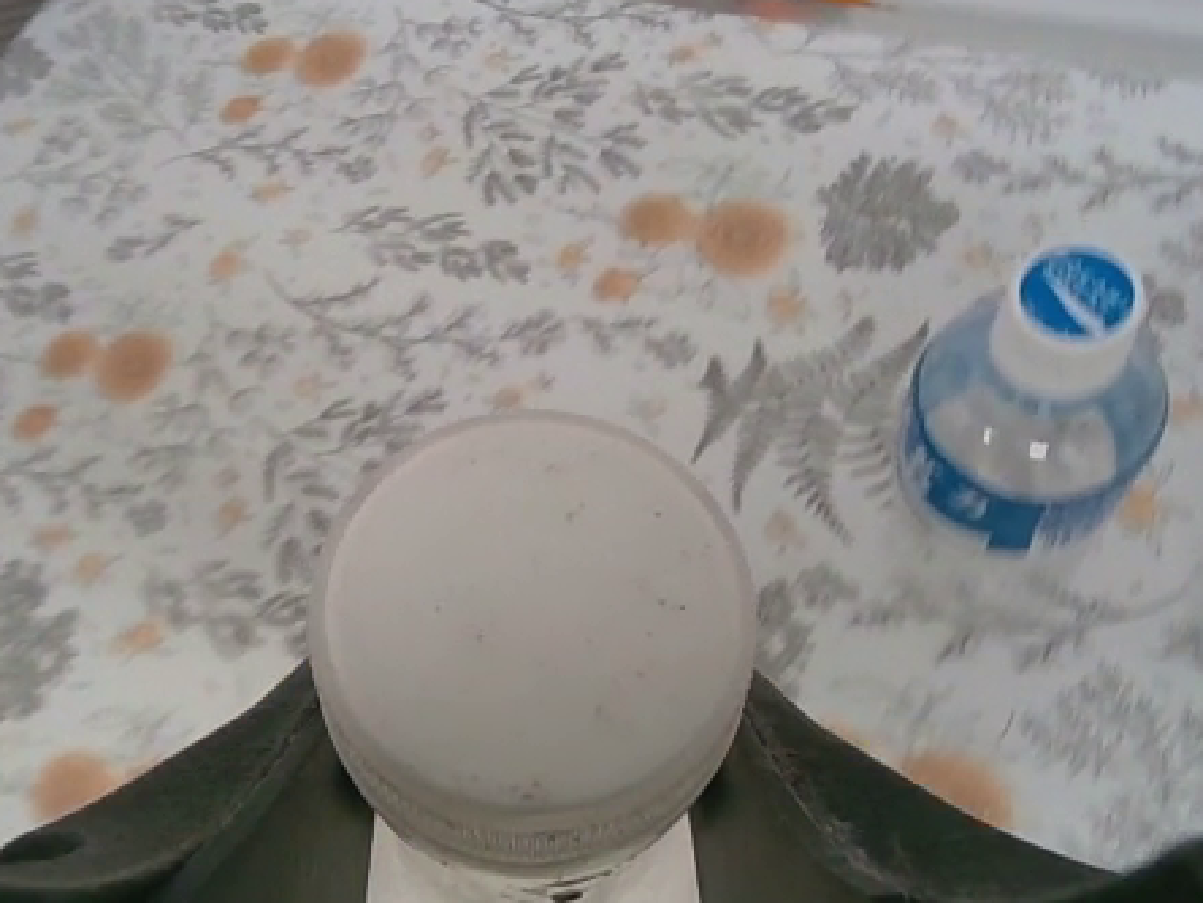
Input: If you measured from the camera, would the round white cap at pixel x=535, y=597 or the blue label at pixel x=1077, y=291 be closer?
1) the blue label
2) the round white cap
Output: 2)
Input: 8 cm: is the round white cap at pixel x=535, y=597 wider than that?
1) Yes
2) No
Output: 2)
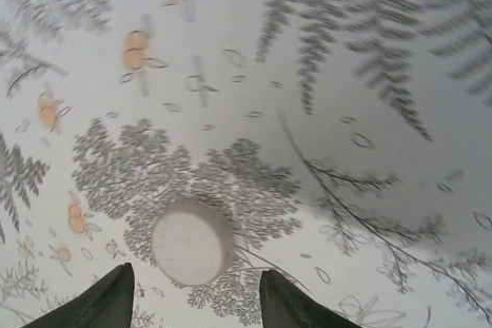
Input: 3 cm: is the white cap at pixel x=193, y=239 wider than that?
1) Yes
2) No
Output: 1)
